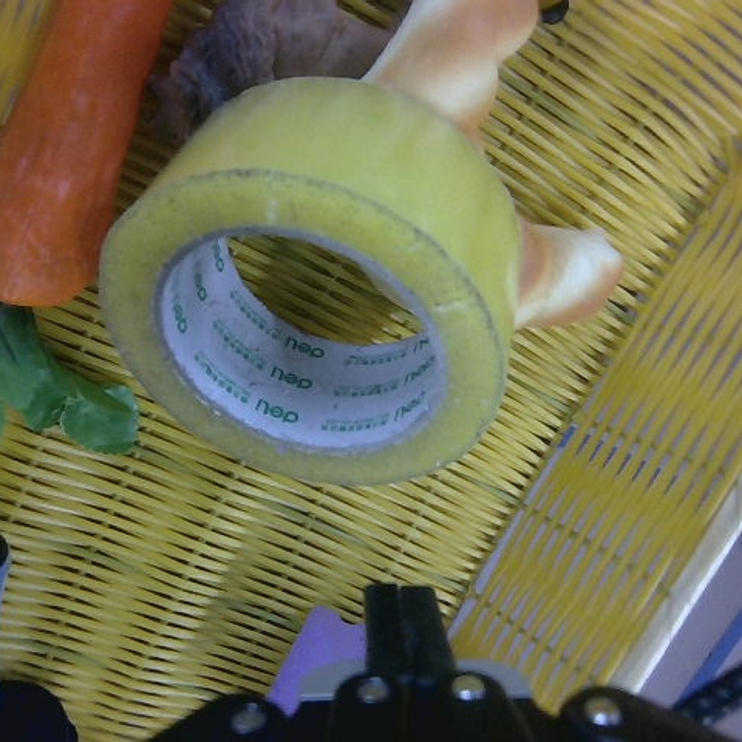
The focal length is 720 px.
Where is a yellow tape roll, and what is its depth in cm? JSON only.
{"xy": [343, 166], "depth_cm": 15.6}
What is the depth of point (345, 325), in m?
0.267
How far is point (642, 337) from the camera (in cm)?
27.7
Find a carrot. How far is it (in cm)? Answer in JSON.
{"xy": [40, 207], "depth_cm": 20.7}
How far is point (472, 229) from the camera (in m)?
0.170
